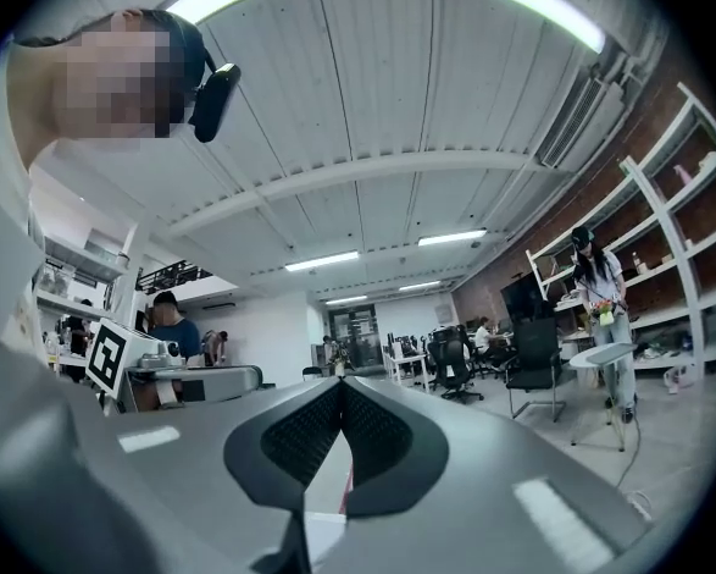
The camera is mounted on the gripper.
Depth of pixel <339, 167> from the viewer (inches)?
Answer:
Around 68.2 in.
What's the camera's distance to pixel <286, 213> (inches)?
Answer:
91.6 in from the camera.
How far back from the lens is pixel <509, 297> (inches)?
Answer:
That's 127.6 in.
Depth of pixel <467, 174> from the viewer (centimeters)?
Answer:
Looks like 205.0 cm.
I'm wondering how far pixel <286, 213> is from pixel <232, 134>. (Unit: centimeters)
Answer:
Approximately 121.6 cm.
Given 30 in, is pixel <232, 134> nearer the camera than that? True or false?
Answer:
False.
